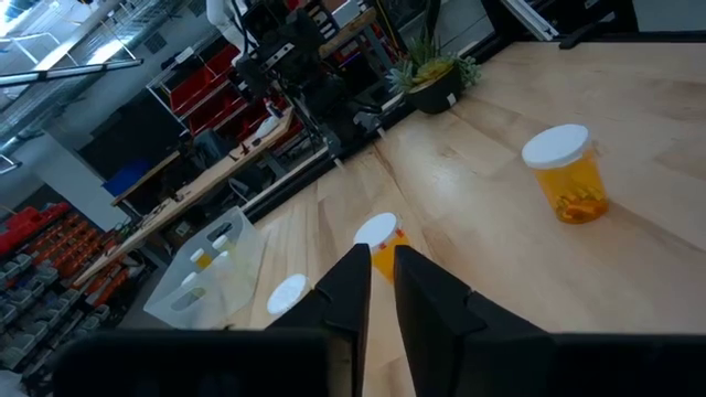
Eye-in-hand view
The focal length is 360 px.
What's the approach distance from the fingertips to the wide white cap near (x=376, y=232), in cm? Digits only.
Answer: 18.7
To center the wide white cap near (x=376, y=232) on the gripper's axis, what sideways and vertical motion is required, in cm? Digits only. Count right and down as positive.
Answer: [0.7, 7.5]
